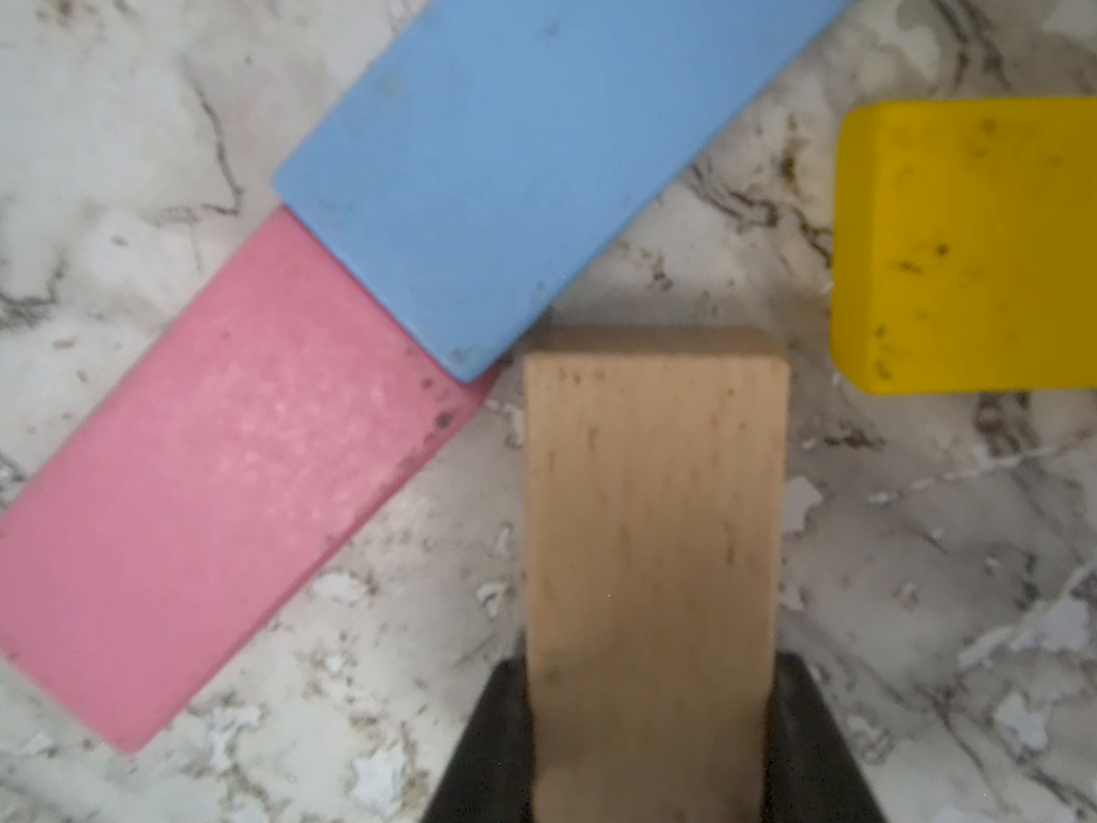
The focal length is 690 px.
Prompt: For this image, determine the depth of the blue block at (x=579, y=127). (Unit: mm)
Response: It's 70 mm away.

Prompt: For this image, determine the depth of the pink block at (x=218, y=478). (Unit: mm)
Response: It's 76 mm away.

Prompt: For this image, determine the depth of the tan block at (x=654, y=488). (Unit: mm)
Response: It's 76 mm away.

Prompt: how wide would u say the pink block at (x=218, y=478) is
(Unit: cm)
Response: Just about 2.8 cm.

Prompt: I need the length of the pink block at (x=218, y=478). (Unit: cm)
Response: Probably 5.9 cm.

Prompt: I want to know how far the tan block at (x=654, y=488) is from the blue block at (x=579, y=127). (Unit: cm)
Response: About 3.7 cm apart.

